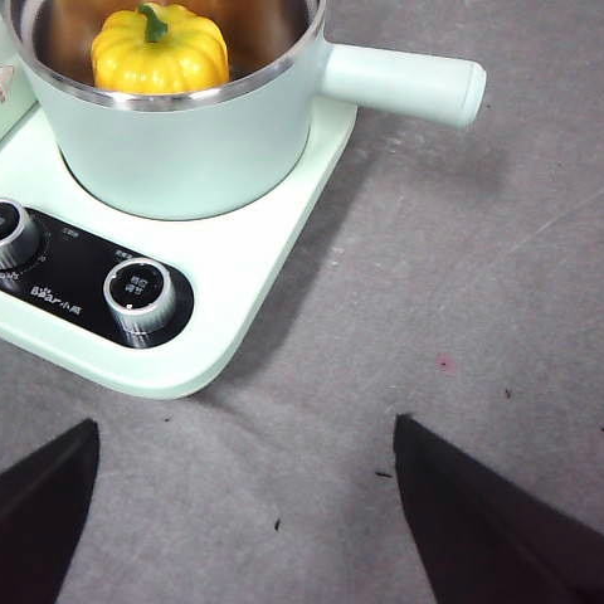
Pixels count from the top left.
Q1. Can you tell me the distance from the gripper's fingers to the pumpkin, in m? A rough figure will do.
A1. 0.26

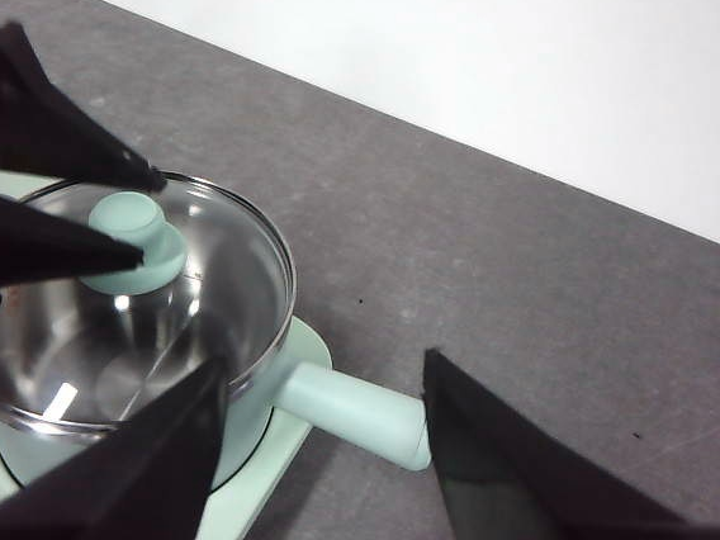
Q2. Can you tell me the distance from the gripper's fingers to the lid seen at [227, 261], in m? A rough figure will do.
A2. 0.20

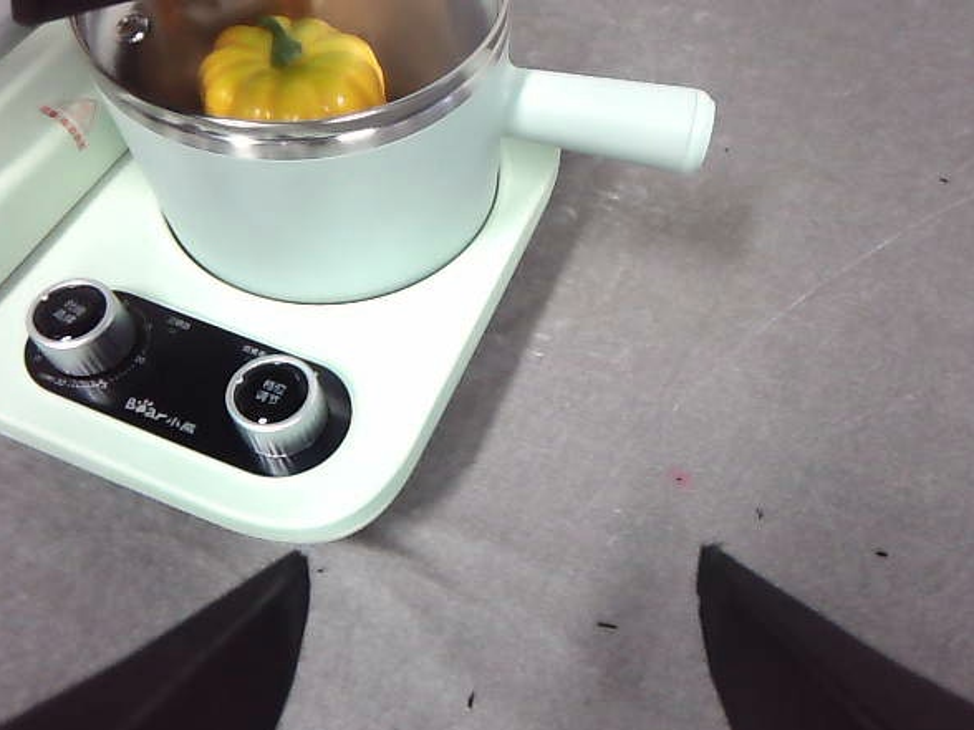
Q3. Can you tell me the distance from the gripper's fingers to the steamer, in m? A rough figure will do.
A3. 0.18

